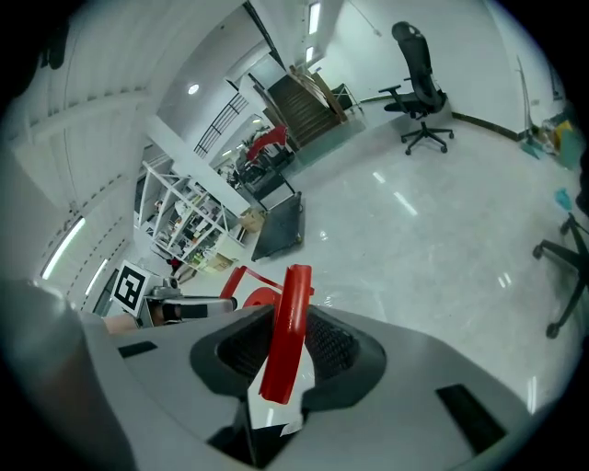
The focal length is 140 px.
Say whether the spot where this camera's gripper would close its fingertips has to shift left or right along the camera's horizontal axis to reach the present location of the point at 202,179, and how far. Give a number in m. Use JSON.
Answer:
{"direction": "left", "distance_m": 1.406}

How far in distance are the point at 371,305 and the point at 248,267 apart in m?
1.496

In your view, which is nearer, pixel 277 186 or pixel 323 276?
pixel 323 276

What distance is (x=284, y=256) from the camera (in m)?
1.420

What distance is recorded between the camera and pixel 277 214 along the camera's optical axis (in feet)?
5.718

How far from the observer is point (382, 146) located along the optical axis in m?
1.443

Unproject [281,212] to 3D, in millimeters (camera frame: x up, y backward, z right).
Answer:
(306, -1707, -143)

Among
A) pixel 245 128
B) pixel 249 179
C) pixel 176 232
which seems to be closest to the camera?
pixel 176 232

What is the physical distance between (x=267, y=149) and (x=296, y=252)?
10.900 feet

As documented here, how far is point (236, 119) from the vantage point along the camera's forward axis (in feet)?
17.830

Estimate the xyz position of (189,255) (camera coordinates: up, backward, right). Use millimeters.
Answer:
(-444, -3012, -2593)

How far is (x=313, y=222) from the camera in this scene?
1459mm

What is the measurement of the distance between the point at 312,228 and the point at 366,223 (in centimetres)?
55.0

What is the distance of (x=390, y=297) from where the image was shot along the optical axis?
0.603 meters

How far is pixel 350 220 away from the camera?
1135mm

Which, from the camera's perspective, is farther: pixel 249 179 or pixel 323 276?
pixel 249 179

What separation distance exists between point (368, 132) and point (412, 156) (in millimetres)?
663

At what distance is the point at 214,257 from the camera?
1.987 m

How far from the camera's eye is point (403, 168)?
104.2 cm

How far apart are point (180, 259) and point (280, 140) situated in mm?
3499

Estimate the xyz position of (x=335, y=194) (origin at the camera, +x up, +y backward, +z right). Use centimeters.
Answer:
(49.0, -150.9, 48.6)

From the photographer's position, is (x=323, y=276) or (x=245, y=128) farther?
(x=245, y=128)

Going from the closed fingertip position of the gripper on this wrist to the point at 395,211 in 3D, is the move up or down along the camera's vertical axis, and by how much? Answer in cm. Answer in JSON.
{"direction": "up", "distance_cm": 24.8}

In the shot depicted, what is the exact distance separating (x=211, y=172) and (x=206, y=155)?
23.540ft

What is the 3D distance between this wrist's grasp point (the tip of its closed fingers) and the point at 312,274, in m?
0.980

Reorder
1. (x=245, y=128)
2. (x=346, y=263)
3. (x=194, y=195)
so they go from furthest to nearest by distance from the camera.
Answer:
(x=245, y=128) → (x=194, y=195) → (x=346, y=263)

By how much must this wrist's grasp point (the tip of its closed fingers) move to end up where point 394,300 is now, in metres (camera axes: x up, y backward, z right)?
(-0.267, -0.475, 0.524)
